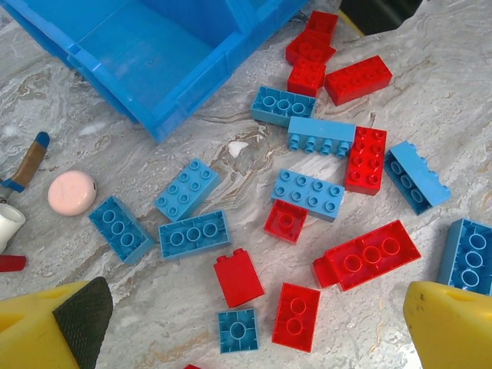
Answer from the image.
- If you cropped inward from the left edge of this photo, which would be cut off first, the blue lego brick at (419, 184) or the pink disc?
A. the pink disc
B. the blue lego brick
- A. the pink disc
- In a swap of the pink disc and the blue lego brick at (419, 184), is the blue lego brick at (419, 184)'s trip across the image toward the right or left?
A. right
B. left
- B. left
